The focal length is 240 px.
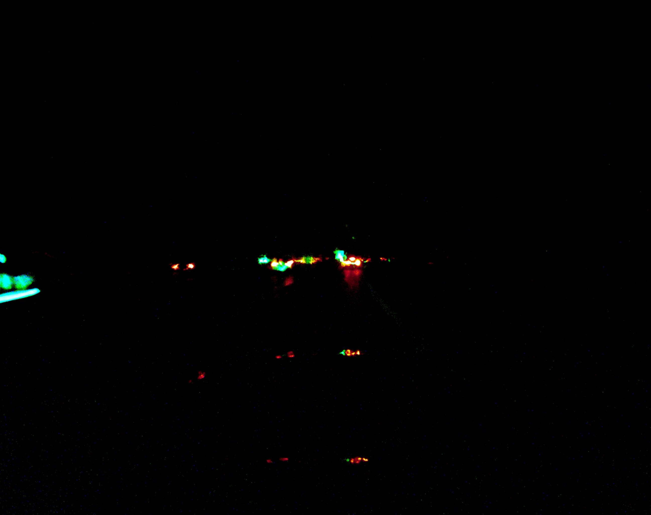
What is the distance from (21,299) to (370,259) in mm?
50076

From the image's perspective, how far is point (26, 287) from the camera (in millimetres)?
12049

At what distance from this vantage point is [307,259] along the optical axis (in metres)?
55.0

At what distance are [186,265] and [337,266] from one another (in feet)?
167

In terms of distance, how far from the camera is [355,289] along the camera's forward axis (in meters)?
11.6

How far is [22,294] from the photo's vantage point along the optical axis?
11414 mm

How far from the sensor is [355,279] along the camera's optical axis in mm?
16539

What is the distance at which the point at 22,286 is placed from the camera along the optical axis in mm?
11970

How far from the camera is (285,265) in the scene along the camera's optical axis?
2159 centimetres

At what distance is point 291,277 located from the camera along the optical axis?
60.8ft

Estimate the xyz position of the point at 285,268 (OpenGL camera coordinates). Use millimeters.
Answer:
(-3917, -1052, -21529)

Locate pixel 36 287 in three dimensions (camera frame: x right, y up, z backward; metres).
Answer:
(-15.19, -1.60, -12.59)

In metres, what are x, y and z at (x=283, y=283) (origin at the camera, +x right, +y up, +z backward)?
(-2.86, -1.64, -15.06)

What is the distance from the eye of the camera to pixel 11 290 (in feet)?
37.9

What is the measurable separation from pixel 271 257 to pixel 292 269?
83.5 inches
